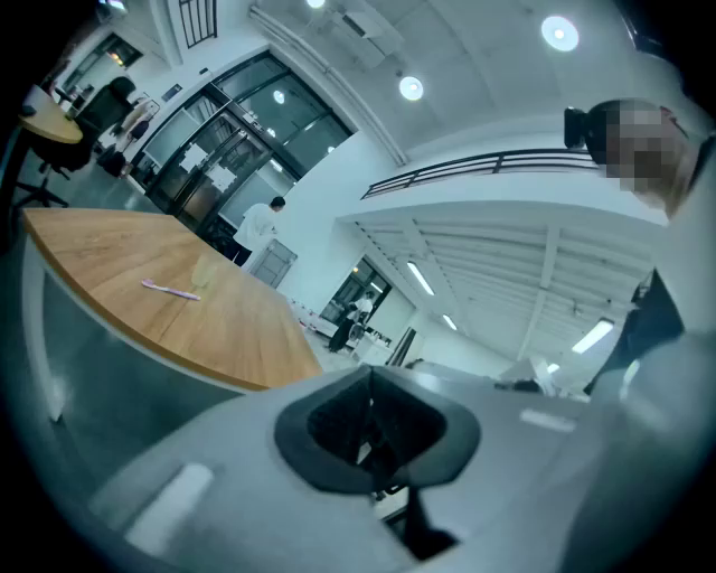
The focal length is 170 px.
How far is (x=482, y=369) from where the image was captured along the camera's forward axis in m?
3.630

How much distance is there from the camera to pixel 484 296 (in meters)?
2.389

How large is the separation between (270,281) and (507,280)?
356.9cm

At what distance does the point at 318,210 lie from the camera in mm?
2942

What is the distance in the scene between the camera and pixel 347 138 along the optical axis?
2993mm

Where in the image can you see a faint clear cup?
(204, 269)

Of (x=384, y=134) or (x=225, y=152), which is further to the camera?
(x=384, y=134)

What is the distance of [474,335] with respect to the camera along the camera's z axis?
4.106m

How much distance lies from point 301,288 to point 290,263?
0.528m

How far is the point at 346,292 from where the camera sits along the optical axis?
3933mm

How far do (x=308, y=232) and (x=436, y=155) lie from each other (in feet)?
9.196

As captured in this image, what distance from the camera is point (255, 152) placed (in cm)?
224.9

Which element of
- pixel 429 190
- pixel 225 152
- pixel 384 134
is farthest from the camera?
pixel 384 134

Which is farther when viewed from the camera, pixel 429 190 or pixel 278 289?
pixel 278 289

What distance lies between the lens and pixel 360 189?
3.219 metres

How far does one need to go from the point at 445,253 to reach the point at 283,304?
2235 millimetres

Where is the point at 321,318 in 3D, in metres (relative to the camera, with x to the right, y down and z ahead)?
(-0.826, 0.687, 3.431)

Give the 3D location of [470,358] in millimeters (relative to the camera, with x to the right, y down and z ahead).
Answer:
(3041, 2041, 4003)
